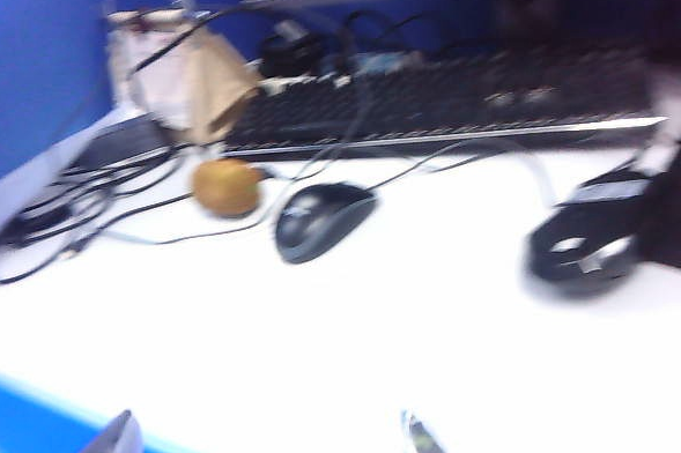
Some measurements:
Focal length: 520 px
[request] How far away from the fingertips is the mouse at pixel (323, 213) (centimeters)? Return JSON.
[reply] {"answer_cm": 32.9}
